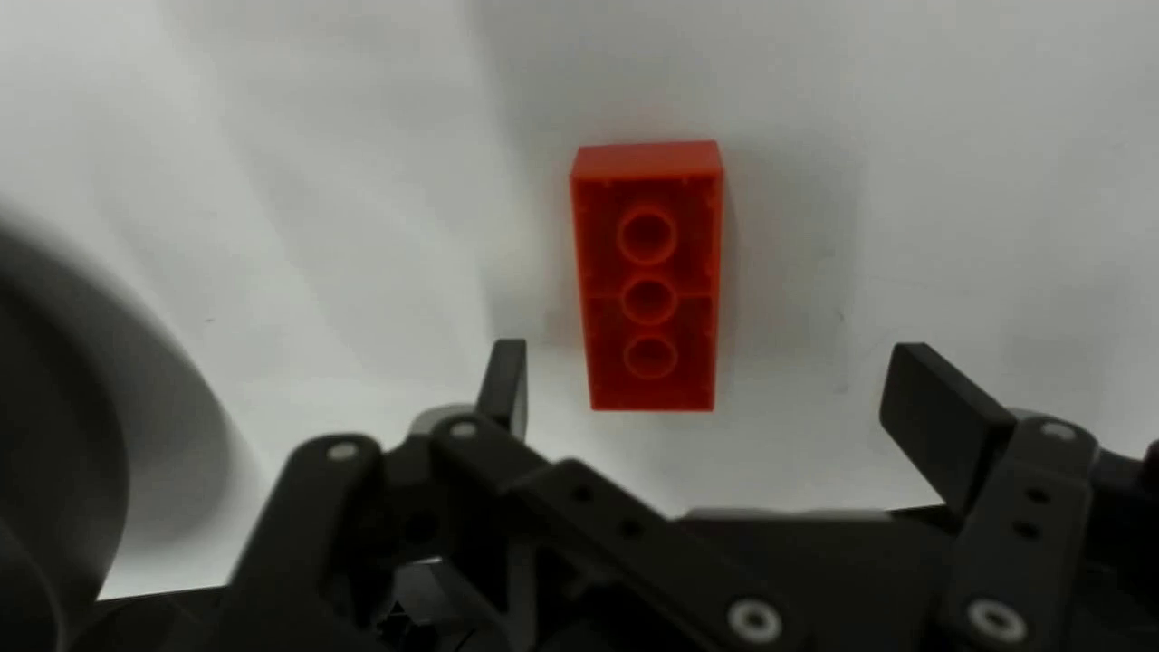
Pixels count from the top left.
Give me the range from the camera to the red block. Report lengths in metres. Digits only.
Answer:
0.149
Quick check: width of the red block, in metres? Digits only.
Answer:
0.033
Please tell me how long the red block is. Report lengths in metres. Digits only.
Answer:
0.066
